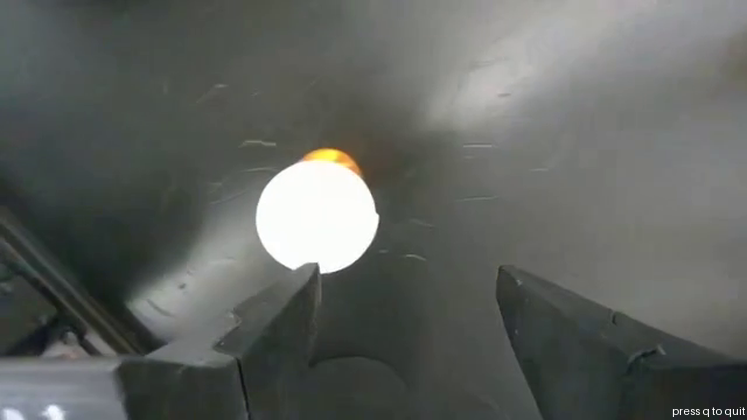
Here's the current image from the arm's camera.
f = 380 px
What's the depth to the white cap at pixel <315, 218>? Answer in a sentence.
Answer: Measured from the camera, the white cap at pixel <315, 218> is 143mm away.
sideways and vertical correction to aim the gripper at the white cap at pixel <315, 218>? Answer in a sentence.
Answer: The sideways and vertical offset from the gripper's axis to the white cap at pixel <315, 218> is 33mm left and 5mm up.
